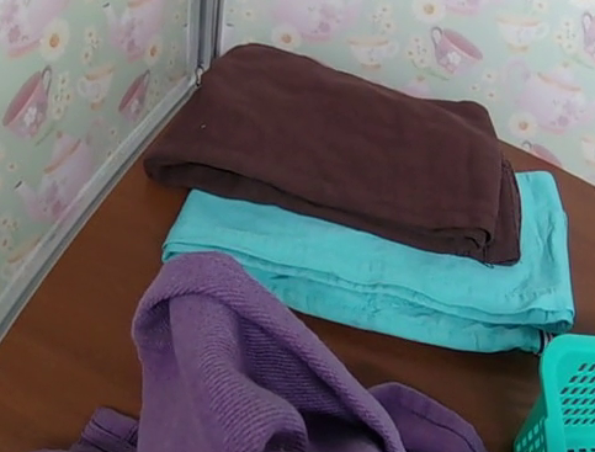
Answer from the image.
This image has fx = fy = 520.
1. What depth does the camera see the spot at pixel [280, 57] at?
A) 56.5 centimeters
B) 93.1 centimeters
A
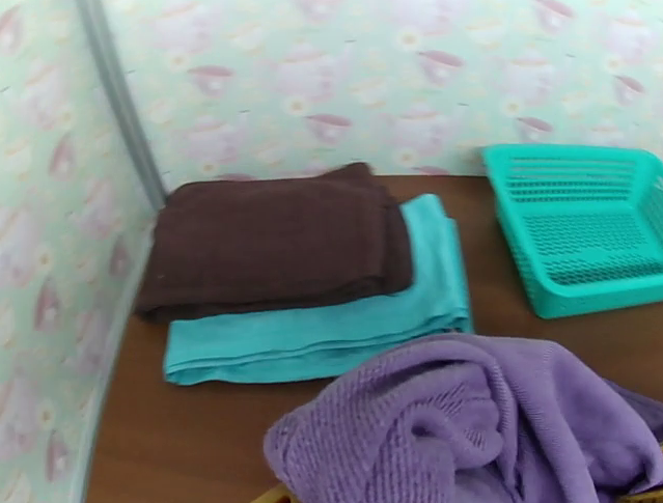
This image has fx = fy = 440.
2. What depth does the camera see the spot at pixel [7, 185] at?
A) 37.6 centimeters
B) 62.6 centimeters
A
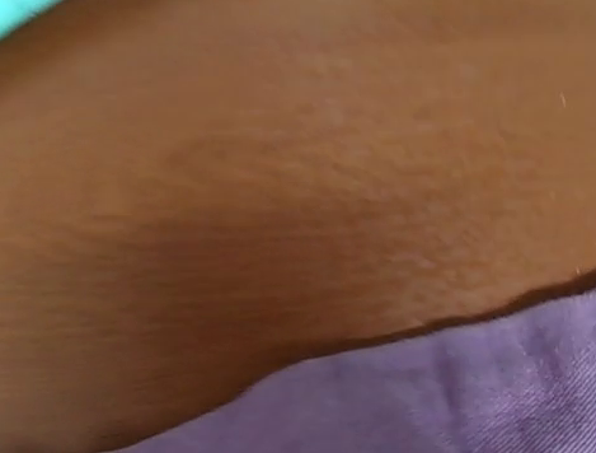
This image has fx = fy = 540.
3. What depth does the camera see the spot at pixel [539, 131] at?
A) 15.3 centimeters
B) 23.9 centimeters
A
